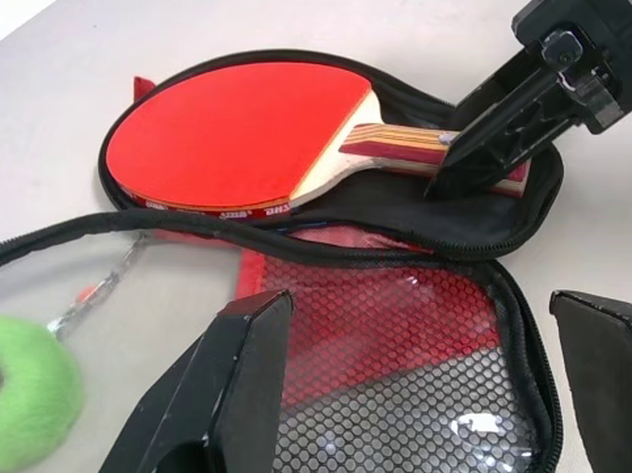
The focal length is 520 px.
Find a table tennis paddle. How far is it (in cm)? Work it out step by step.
Pixel: (243, 142)
Edges: (107, 166), (381, 117)
Apparent size = sqrt((381 - 107)^2 + (166 - 117)^2) = 278 px
True size: about 14.9 cm
Distance from the camera = focal length * true size / apparent size = 520 * 14.9 / 278 = 27.9 cm
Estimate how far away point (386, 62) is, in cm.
35.2
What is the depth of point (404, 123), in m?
0.305
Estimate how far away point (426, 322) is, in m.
0.203
